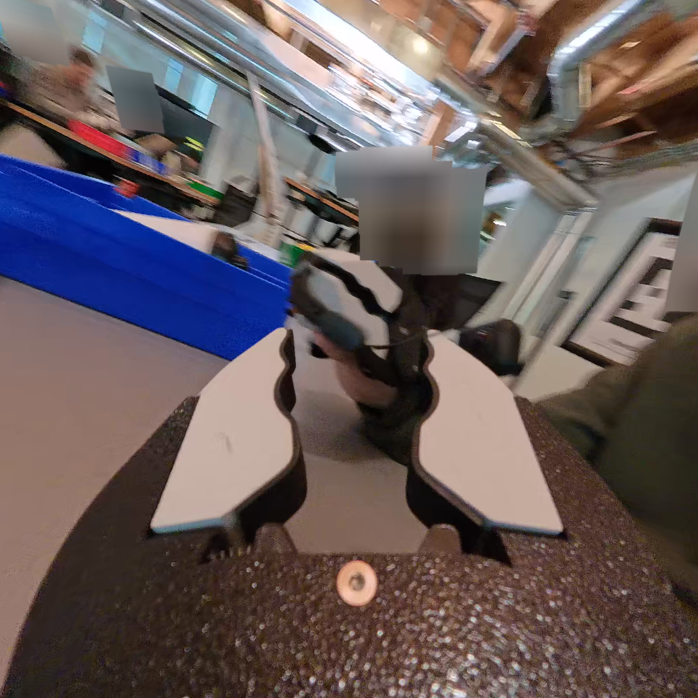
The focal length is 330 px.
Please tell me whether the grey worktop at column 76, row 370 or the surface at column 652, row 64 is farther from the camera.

the surface at column 652, row 64

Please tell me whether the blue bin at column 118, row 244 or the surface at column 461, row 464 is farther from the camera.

the blue bin at column 118, row 244

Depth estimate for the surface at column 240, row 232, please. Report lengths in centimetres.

about 132.1 centimetres

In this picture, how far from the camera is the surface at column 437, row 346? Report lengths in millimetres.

about 112 millimetres

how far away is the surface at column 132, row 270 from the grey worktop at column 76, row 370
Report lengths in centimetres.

about 12.2 centimetres

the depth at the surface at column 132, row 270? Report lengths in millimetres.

about 327 millimetres

